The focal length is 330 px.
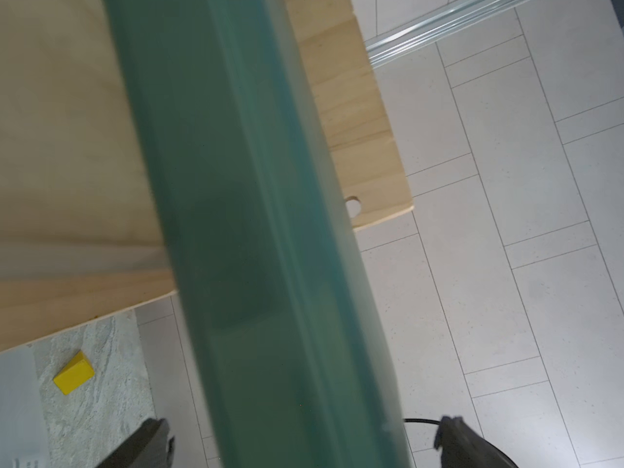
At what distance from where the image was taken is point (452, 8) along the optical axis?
557 millimetres

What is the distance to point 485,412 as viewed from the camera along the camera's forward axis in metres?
0.55

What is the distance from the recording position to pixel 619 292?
20.47 inches

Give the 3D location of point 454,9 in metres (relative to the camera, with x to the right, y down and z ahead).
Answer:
(0.235, -0.347, 0.560)

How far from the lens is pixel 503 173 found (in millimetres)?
560

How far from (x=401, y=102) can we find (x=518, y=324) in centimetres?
40.8

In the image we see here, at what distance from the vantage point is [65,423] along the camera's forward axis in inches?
16.76

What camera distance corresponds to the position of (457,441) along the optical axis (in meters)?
0.08

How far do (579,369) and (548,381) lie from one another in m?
0.05

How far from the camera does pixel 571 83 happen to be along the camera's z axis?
1.791ft

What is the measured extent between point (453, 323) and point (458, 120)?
1.083ft

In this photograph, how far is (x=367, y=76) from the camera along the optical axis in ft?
0.43

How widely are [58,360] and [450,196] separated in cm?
64.6

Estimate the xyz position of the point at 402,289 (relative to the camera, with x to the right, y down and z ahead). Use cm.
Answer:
(15.8, 9.4, 58.0)

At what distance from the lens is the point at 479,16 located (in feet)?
1.85

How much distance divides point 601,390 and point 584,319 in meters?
0.10

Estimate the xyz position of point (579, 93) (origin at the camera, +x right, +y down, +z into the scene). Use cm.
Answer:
(43.0, -21.2, 54.3)

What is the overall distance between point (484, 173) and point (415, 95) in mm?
176
